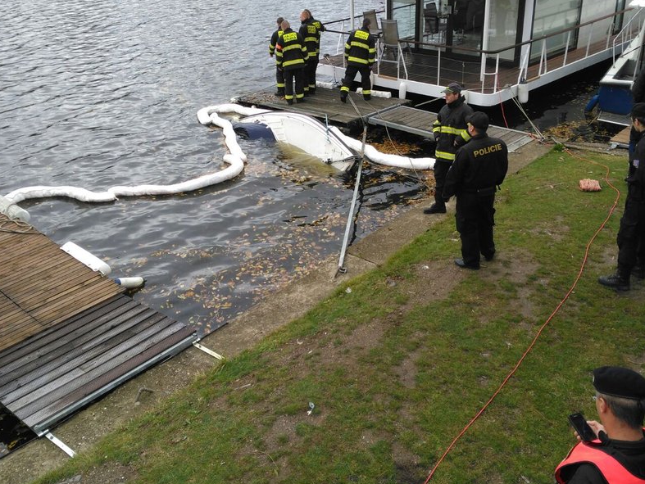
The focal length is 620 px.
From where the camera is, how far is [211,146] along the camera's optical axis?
15.3 m

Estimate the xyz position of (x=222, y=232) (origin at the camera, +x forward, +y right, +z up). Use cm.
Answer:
(1122, -182, 18)

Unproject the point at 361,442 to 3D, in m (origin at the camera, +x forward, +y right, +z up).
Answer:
(5.31, 0.33, -1.72)

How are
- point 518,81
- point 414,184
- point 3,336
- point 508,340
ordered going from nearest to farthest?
point 508,340 → point 3,336 → point 414,184 → point 518,81

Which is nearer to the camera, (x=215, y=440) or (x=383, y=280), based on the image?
(x=215, y=440)

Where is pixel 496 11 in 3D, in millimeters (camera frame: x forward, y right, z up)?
(15145, 4311, 5736)

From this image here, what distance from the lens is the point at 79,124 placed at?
57.5ft

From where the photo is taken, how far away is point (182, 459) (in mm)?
5391

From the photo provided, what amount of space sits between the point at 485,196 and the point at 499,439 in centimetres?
298

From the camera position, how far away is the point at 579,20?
1727 cm

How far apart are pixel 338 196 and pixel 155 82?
1164 centimetres

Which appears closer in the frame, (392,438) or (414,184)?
(392,438)

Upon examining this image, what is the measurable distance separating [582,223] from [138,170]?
32.2 feet

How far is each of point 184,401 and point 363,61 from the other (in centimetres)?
1084

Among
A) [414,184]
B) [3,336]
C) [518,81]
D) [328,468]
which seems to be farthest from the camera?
[518,81]

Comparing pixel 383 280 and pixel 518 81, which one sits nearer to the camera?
pixel 383 280

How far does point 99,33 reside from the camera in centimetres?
2774

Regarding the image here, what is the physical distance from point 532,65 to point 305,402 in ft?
43.2

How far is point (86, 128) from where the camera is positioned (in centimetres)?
1722

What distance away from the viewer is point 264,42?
2545 centimetres

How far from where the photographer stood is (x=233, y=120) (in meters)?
16.6

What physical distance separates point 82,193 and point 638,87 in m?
10.6

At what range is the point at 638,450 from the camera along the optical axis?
2856 mm
